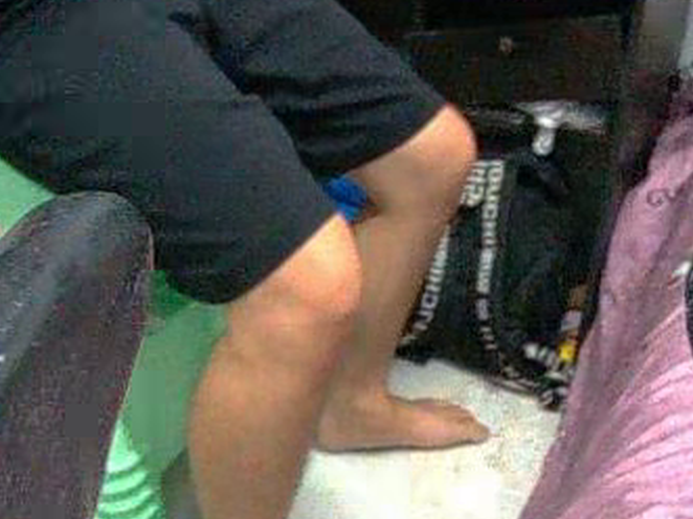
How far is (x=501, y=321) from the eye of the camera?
1200 millimetres

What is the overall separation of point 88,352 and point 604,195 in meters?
1.135

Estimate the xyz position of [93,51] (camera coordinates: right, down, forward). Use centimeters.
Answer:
(-20.8, -17.1, 69.2)

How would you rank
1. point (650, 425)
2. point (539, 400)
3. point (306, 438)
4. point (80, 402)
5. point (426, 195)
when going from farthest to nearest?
1. point (539, 400)
2. point (426, 195)
3. point (306, 438)
4. point (650, 425)
5. point (80, 402)

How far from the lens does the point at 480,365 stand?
1.256 meters

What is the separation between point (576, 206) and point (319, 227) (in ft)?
1.950

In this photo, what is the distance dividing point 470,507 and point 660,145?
607 mm

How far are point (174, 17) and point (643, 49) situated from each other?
2.070 ft

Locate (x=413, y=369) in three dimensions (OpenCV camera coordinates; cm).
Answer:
(10.1, 16.3, 129.7)

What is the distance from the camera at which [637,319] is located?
38.69 inches

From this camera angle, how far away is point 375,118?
875 mm

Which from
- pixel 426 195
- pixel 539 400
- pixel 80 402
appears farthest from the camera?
pixel 539 400

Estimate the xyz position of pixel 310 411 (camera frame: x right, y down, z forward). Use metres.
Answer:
(-0.030, 0.128, 0.741)

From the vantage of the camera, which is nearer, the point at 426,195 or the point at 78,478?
the point at 78,478

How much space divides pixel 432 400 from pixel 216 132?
61.0 centimetres

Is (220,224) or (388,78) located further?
(388,78)

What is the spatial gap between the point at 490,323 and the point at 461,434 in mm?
158

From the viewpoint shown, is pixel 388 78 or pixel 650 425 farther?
pixel 388 78

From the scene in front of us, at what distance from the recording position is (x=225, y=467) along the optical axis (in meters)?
0.762

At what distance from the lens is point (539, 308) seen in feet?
4.036

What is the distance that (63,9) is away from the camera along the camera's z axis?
70.1 centimetres

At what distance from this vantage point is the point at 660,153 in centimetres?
123.7

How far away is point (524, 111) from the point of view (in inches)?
44.60
